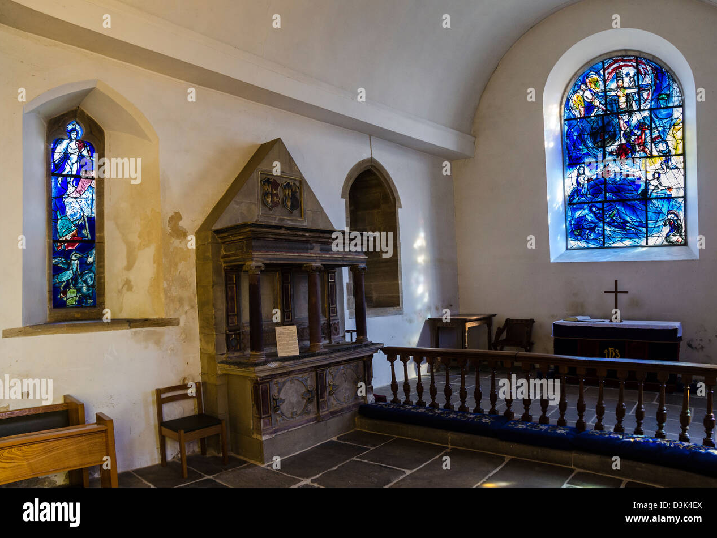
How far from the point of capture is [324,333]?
642 centimetres

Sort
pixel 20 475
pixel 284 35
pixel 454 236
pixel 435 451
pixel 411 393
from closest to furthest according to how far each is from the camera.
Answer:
pixel 20 475 < pixel 435 451 < pixel 284 35 < pixel 411 393 < pixel 454 236

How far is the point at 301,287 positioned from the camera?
6204 millimetres

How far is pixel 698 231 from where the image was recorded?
761 centimetres

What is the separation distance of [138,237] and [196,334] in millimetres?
1148

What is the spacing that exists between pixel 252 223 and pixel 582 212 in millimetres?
6303

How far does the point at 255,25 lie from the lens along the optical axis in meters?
5.71

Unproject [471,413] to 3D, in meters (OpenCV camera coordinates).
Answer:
(1.11, 1.41, 5.17)

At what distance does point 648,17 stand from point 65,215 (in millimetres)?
8327

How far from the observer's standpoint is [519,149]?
29.7ft

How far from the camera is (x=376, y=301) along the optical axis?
8.54 metres

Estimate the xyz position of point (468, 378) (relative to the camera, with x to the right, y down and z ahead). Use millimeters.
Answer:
(1673, 1669, 8067)

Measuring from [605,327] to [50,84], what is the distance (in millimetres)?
7089

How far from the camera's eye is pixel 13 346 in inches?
167

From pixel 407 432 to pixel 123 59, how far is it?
14.9 feet

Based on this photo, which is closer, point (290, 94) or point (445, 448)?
point (445, 448)

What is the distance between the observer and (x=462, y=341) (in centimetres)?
851

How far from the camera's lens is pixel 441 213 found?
943cm

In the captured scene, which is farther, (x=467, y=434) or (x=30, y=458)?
(x=467, y=434)

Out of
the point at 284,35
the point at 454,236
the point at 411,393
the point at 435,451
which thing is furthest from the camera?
the point at 454,236

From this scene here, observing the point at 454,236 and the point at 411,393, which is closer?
the point at 411,393

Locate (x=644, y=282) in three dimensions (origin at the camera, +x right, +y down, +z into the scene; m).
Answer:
(4.33, 0.20, 8.01)

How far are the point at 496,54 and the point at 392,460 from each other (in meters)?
7.19
